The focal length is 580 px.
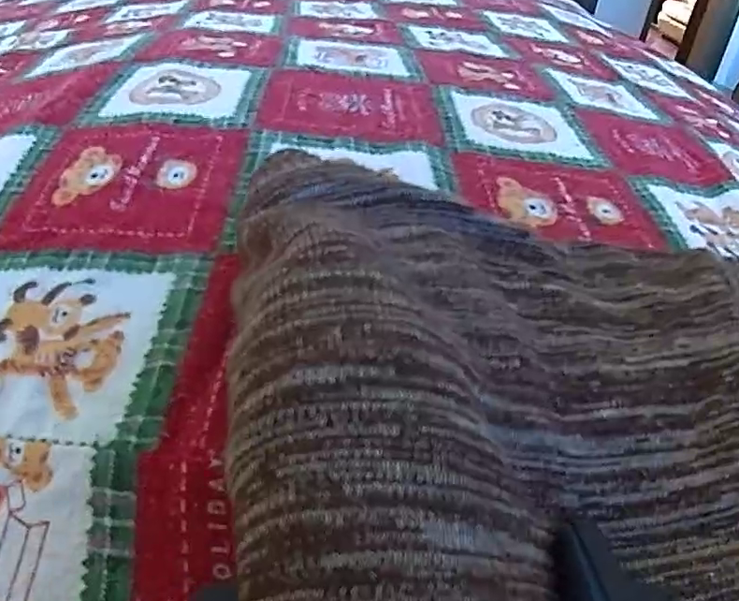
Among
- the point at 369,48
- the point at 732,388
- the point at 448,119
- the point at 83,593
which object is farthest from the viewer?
the point at 369,48

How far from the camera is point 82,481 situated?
114 mm

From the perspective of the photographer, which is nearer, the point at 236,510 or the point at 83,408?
the point at 236,510

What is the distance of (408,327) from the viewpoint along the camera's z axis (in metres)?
0.106

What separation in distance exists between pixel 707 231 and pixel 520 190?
9.6 centimetres

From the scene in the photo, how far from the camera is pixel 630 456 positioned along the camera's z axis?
11.6 cm

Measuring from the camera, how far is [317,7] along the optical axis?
0.489 m

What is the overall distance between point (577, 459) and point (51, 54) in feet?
1.449

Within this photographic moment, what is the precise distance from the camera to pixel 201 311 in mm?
160

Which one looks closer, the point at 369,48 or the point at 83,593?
the point at 83,593

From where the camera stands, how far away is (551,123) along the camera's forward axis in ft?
1.027

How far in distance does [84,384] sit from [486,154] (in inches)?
8.09

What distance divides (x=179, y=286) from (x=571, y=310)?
0.114 m

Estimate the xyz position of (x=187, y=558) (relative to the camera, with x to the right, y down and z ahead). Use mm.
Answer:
(-39, 51, 104)

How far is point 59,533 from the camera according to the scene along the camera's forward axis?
0.341ft

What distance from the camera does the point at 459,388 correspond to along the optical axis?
0.101 metres

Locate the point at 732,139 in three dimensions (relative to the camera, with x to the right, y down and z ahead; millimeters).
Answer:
(276, -136, 367)
